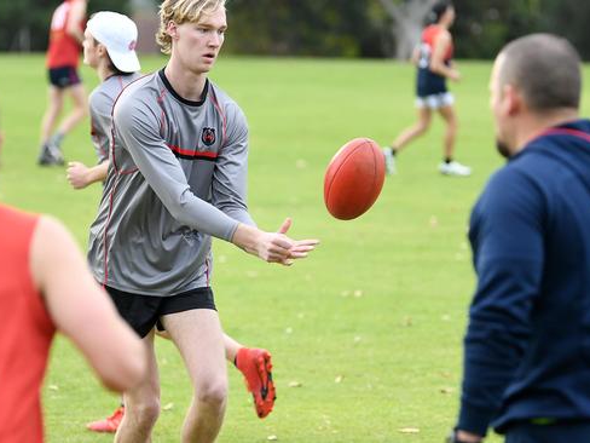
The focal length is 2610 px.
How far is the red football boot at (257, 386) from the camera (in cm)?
1224.2
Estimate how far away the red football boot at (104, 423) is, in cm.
1425.0
